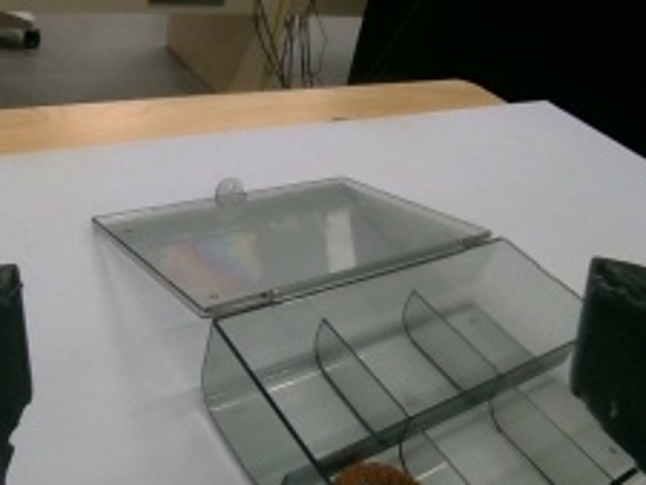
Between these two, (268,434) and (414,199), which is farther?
(414,199)

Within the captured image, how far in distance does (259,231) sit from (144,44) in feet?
6.740

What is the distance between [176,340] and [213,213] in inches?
4.00

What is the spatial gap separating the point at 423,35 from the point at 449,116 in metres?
1.034

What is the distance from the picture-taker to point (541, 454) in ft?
0.913

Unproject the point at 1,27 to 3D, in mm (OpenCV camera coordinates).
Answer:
(-1034, -697, 1889)

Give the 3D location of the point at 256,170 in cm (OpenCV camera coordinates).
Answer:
(-4.6, -4.9, 42.3)

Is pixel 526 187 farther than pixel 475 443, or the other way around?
pixel 526 187

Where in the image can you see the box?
[409,388]

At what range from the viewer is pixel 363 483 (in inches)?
9.36

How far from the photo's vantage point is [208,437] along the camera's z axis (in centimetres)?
24.5

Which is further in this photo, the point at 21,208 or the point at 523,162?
the point at 523,162

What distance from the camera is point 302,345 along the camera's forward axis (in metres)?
0.287

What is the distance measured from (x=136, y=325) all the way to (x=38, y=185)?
12.4 centimetres

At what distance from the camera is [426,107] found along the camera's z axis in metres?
0.643

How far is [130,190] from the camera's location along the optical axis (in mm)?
365

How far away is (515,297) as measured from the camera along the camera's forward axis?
345 mm

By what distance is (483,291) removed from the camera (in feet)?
1.177
